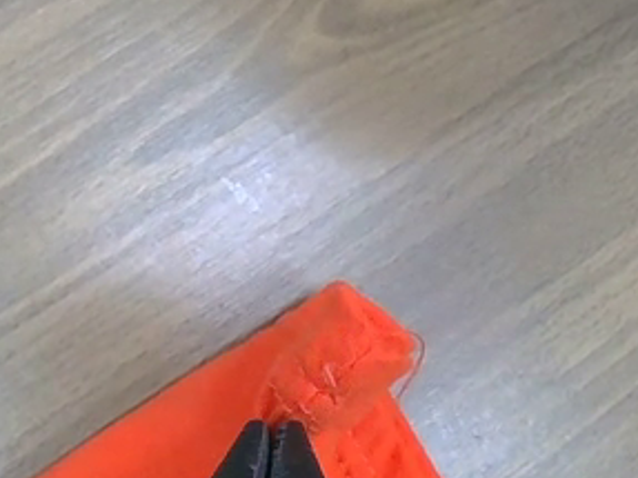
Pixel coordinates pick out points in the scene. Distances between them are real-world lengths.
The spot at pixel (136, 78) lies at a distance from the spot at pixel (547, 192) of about 4 inches.
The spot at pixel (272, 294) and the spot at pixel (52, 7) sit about 3 inches from each other.
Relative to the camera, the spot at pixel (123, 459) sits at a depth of 8 inches.
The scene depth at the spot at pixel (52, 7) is 8 inches.
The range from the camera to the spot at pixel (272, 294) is 9 inches.
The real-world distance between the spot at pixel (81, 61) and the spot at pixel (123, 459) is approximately 4 inches.
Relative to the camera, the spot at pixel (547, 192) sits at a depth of 9 inches.
